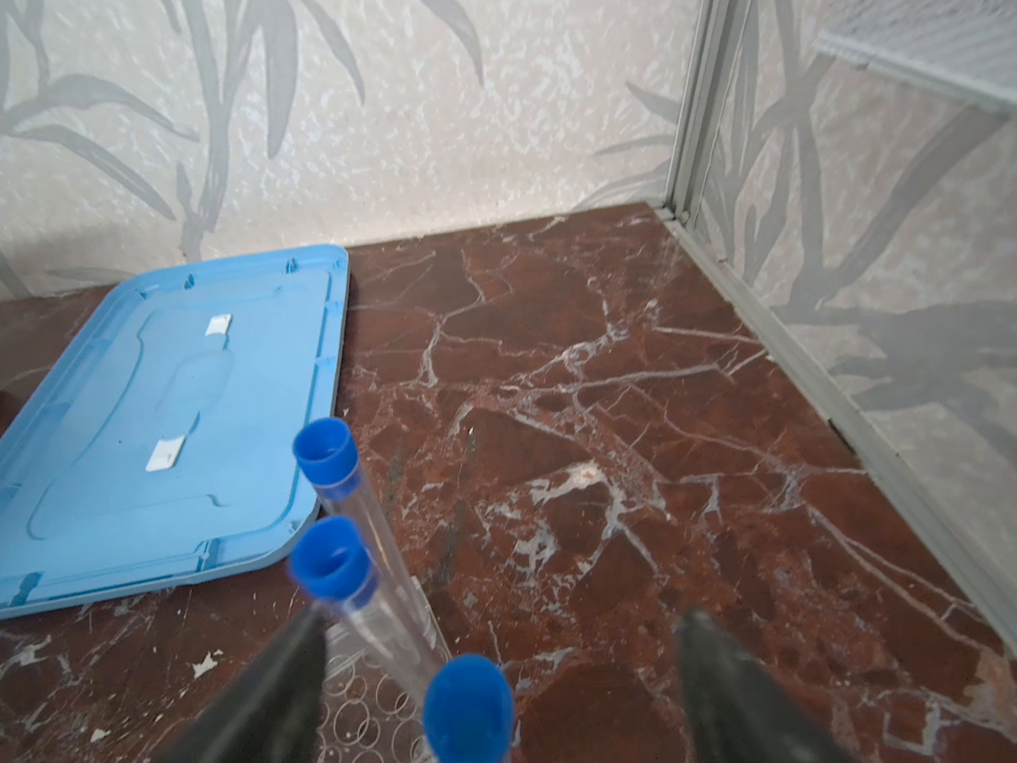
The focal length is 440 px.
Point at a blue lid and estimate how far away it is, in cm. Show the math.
Pixel: (326, 452)
Opposite edges: (314, 420), (337, 483)
Size in the image = √((337 - 314)² + (483 - 420)²) = 67 px
Real size ≈ 1.8 cm
Depth = focal length × real size / size in the image = 440 × 1.8 / 67 = 11.8 cm
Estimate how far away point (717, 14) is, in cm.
43.7
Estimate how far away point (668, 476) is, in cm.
29.3
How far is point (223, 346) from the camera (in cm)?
40.4
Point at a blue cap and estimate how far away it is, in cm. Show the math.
Pixel: (348, 580)
Opposite edges: (310, 527), (349, 599)
Size in the image = √((349 - 310)² + (599 - 527)²) = 82 px
Real size ≈ 1.7 cm
Depth = focal length × real size / size in the image = 440 × 1.7 / 82 = 9.1 cm
